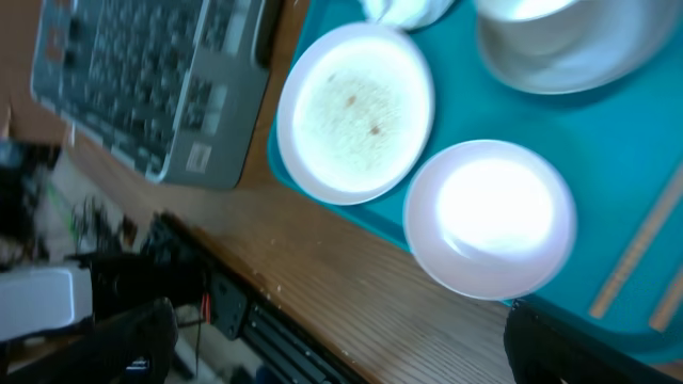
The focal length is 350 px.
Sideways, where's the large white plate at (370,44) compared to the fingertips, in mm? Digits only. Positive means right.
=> 31
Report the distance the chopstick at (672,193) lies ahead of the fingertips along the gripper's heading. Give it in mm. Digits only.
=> 144
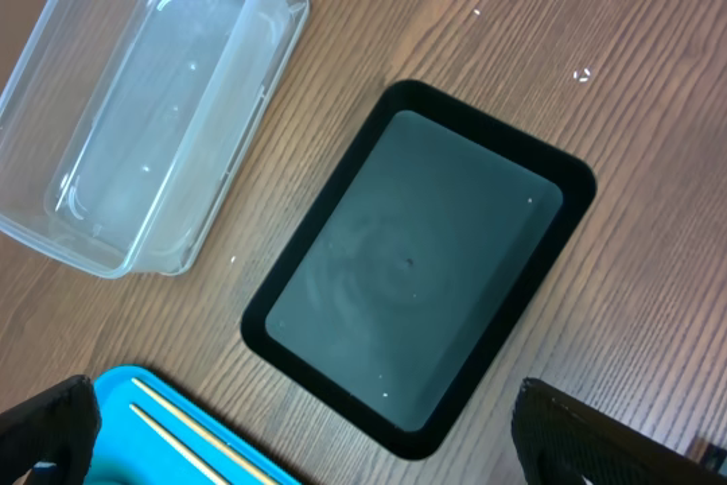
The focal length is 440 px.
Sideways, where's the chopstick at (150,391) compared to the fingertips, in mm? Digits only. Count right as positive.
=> -148
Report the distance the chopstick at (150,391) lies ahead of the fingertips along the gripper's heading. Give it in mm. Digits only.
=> 245
